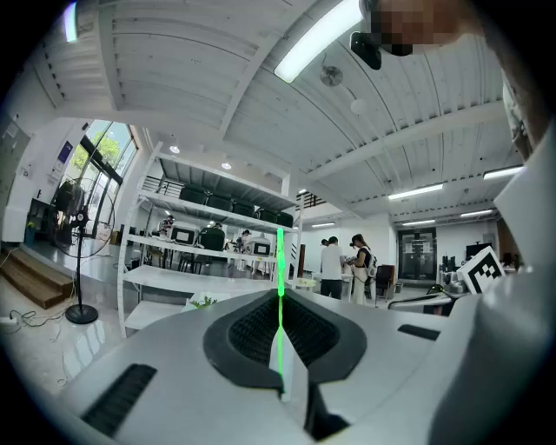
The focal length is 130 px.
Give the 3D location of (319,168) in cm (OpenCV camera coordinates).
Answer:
(87.6, -115.6, 256.6)

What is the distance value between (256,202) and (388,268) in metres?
4.025

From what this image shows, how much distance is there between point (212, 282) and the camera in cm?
142.6

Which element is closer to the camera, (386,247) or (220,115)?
(220,115)

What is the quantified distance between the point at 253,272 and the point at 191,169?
11.902ft

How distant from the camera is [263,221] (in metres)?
1.572

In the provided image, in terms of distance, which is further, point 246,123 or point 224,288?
point 246,123

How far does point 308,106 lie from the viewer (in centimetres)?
139.4

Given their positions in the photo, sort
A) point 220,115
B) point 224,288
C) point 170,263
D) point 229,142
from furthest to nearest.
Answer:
point 170,263
point 229,142
point 220,115
point 224,288

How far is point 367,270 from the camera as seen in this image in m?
1.989

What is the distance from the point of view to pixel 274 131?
1.892 meters

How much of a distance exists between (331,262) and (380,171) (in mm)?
2207

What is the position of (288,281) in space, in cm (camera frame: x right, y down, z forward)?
(18.8, 97.2, 207.6)

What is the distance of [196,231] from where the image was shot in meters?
1.297

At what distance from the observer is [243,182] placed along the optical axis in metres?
1.505

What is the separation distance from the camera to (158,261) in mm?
2371

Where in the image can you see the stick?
(280, 286)

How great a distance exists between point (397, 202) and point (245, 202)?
434.3cm
